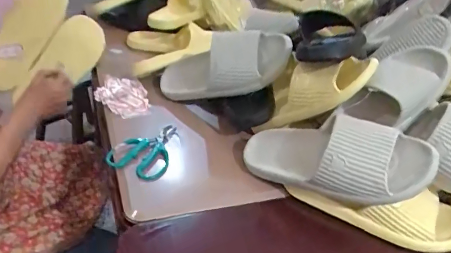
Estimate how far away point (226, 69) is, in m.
0.732
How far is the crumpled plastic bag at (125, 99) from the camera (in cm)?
82.1
